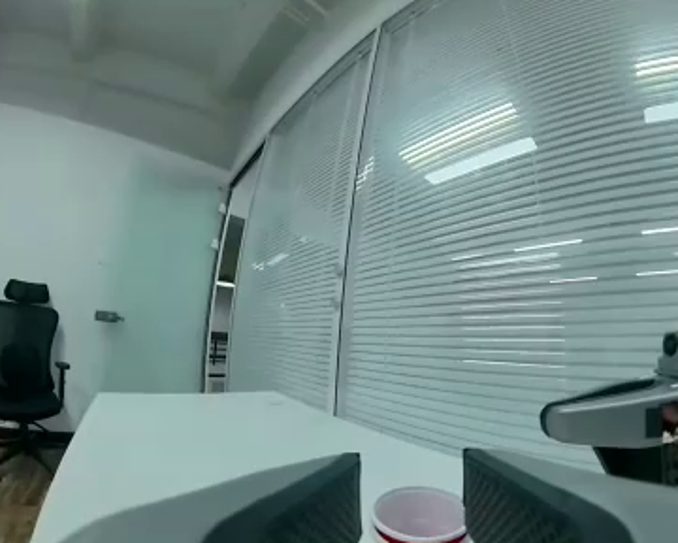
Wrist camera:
point (387, 385) camera distance: 0.666 metres
point (300, 325) range from camera: 1.036 metres
depth of point (550, 82): 0.492 metres
point (258, 357) depth: 1.291 metres
measured depth of point (347, 379): 0.776 metres
lens-to-point (170, 323) distance: 2.303 metres
